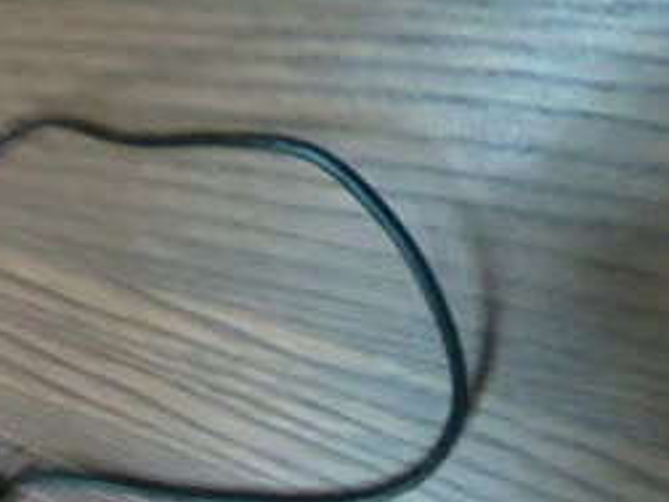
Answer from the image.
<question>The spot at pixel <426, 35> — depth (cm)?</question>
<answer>About 24 cm.</answer>
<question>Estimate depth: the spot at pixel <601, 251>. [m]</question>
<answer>Looks like 0.24 m.</answer>
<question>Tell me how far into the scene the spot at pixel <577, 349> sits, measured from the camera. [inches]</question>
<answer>Around 10 in.</answer>
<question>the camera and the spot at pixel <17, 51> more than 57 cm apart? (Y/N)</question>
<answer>N.</answer>
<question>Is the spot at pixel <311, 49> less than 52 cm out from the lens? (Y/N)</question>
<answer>Y.</answer>
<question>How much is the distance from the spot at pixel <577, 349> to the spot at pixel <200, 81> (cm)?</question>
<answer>They're about 14 cm apart.</answer>
